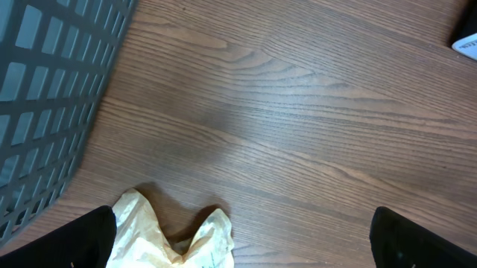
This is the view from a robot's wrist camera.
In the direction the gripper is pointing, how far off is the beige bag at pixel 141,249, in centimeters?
roughly 14.3 centimeters
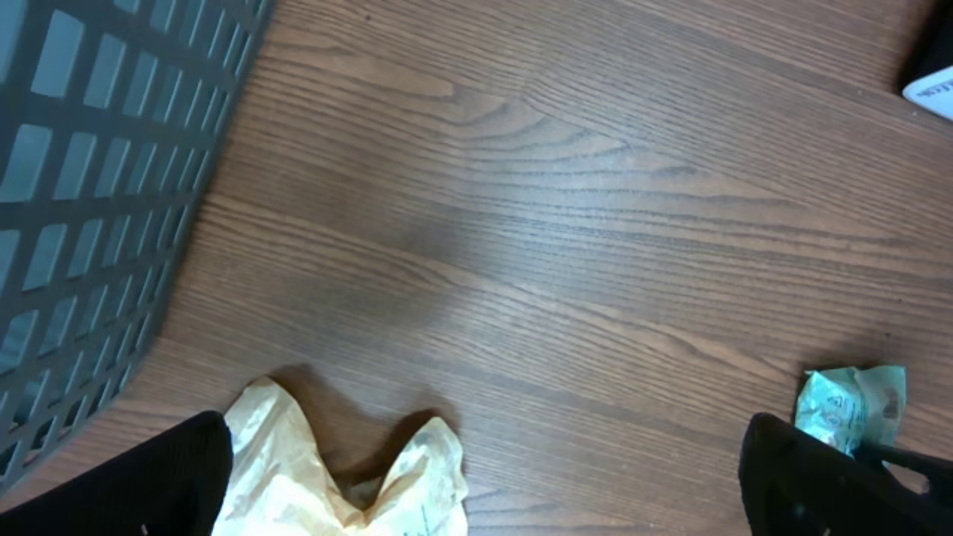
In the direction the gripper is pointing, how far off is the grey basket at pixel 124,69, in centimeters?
roughly 12.7 centimeters
